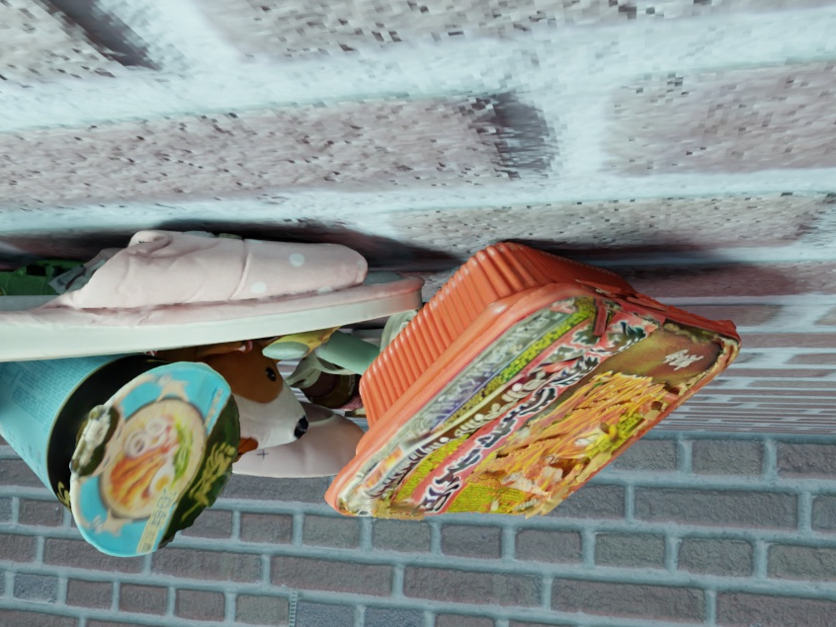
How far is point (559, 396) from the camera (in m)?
0.419
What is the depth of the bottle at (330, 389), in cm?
92.5
